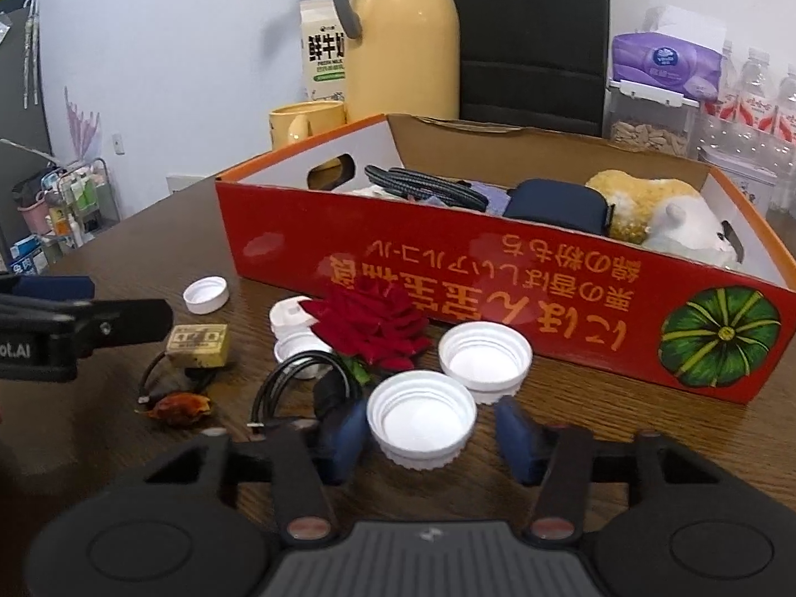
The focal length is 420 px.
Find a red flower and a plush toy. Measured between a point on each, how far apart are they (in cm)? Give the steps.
Red flower: pixel (374, 323), depth ≈ 17.2 cm
Plush toy: pixel (634, 199), depth ≈ 27.3 cm
Offset across the image ≈ 19.4 cm
Depth offset = 27.3 − 17.2 = 10.1 cm
Straight-line distance = √(offset across the image² + depth offset²) = √(19.4² + 10.1²) = 21.9 cm
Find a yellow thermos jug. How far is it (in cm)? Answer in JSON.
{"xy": [398, 18], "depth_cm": 36.1}
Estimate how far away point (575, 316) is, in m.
0.178
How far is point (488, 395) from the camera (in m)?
0.171
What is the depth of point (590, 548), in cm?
5.1
